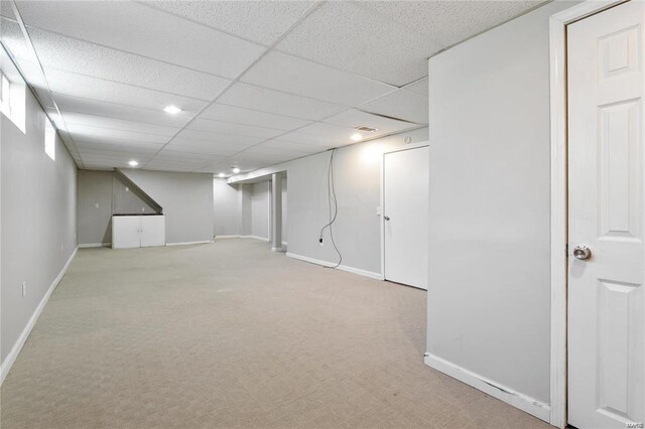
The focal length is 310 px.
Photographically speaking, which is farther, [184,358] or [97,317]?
[97,317]

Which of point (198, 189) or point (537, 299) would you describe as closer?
point (537, 299)

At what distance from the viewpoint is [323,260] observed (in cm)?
609

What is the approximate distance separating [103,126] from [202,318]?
9.77 ft

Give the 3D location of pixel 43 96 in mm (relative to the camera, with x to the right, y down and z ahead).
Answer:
(-2724, -1157, 3000)

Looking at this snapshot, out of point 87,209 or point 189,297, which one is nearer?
point 189,297

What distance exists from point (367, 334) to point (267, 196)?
8450mm

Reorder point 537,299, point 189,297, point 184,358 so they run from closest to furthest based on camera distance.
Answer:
1. point 537,299
2. point 184,358
3. point 189,297

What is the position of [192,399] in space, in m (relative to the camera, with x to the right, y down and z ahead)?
(-0.75, 1.07, 1.78)

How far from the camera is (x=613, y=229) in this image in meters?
1.42

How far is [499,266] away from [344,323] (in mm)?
1595

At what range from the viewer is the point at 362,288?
428 cm

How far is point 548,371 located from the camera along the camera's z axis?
5.26 ft

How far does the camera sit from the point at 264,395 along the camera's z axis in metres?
1.82

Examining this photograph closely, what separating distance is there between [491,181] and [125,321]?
11.1 feet

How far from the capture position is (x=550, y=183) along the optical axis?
1.60 metres

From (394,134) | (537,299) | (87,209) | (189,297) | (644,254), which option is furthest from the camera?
(87,209)

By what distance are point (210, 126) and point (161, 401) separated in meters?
3.28

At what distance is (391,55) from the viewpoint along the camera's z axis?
2.21 metres

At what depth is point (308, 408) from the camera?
1704 mm

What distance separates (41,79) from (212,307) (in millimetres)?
2595

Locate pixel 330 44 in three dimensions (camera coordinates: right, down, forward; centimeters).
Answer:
(5, -114, 206)

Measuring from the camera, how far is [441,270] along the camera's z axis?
6.99 ft
